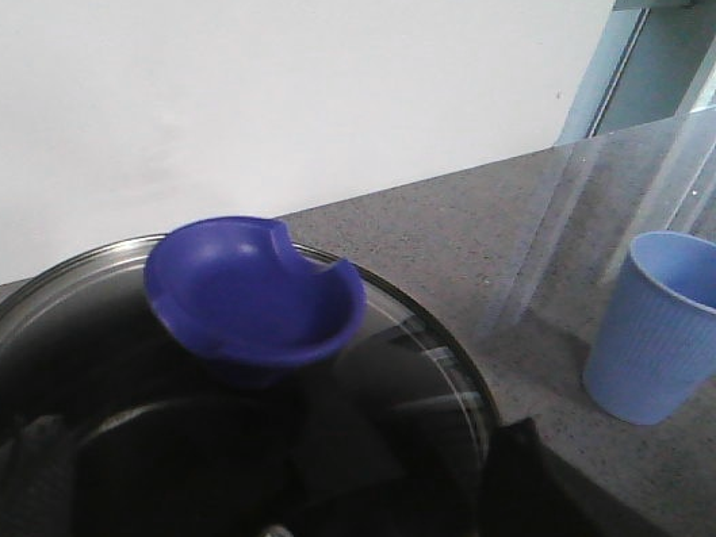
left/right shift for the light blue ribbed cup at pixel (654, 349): 210 mm to the right.
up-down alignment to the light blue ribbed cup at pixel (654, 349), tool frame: 96 mm down.
